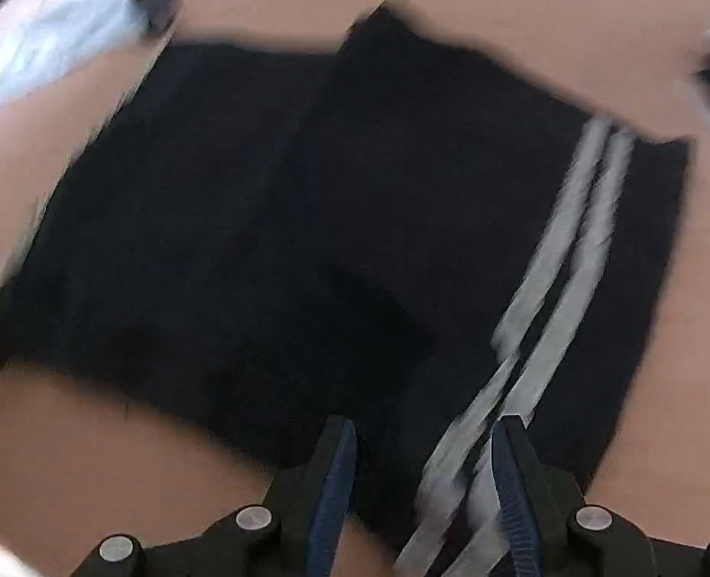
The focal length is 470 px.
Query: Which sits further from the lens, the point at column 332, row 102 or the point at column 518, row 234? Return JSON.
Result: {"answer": "point at column 332, row 102"}
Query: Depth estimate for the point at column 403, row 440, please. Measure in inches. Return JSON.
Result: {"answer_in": 6.1}
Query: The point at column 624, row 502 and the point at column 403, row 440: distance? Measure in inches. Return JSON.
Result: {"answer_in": 3.2}
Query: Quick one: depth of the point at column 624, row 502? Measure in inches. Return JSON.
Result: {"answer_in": 5.3}
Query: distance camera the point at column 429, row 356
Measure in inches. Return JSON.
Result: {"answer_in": 6.7}
